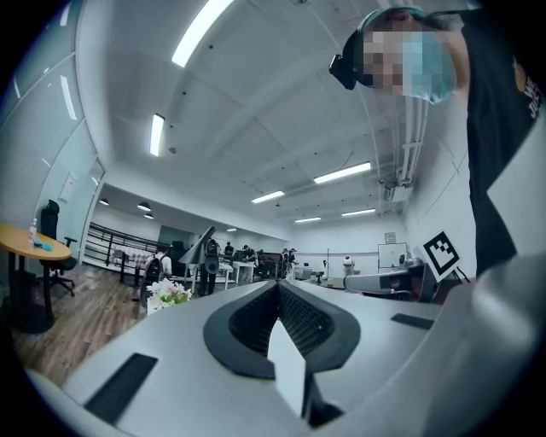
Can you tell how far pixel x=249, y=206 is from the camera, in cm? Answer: 544.5cm.
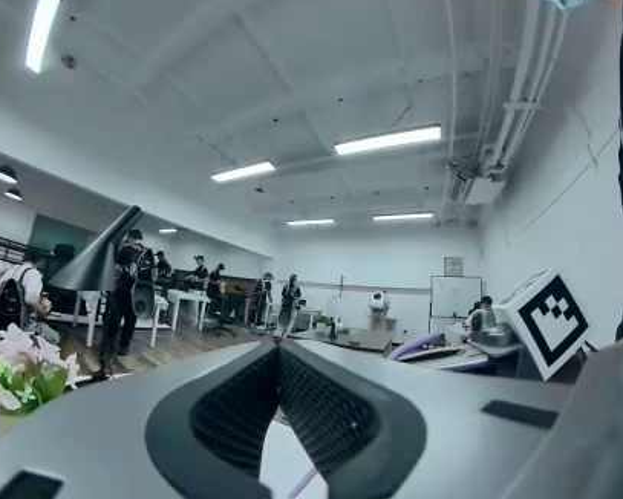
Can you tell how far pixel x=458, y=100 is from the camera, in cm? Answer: 249.5cm.
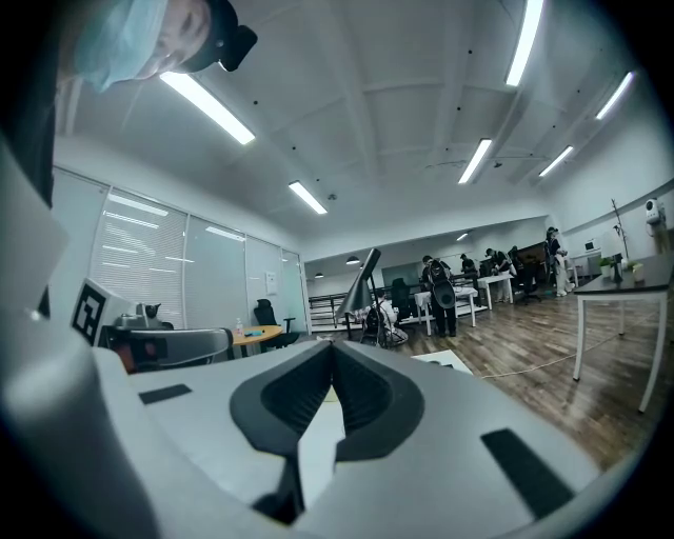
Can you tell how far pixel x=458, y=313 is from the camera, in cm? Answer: 316.5cm.
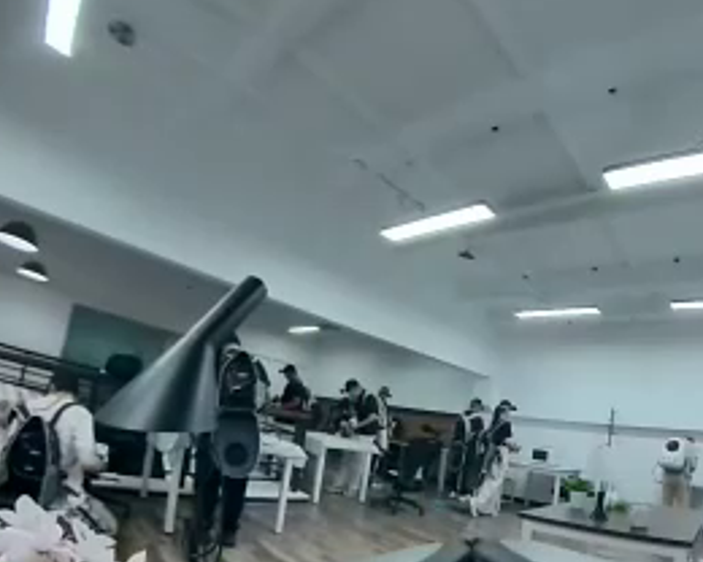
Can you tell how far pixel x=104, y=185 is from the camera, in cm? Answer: 361.7cm.
